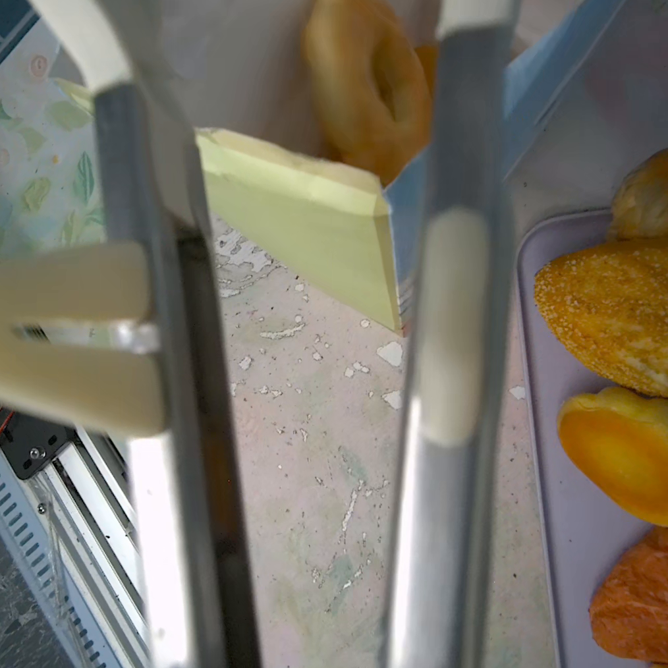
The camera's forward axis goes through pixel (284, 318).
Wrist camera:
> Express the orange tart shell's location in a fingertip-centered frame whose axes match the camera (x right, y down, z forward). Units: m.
(0.212, 0.014, 0.186)
